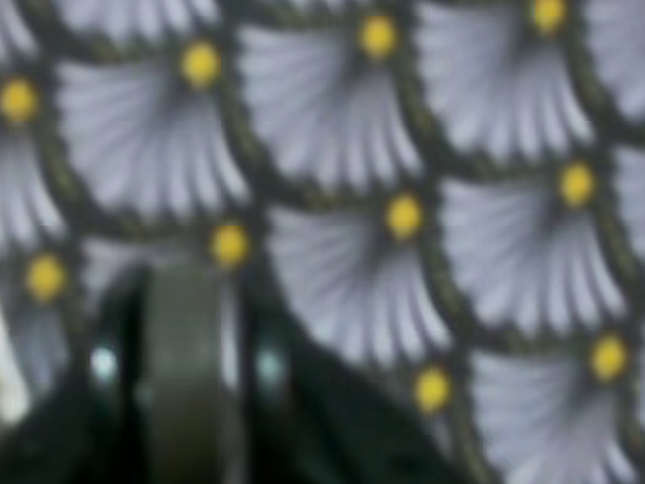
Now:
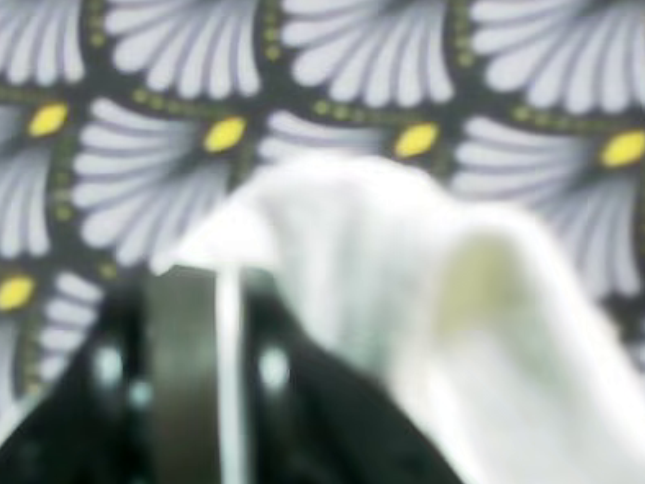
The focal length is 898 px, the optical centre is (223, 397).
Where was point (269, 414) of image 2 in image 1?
on the gripper
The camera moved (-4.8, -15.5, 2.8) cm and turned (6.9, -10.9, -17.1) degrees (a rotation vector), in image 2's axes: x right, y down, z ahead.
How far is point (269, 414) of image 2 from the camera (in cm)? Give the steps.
In image 1: it moves with the camera, so can't triangulate
Depth ≈ 9.5 cm
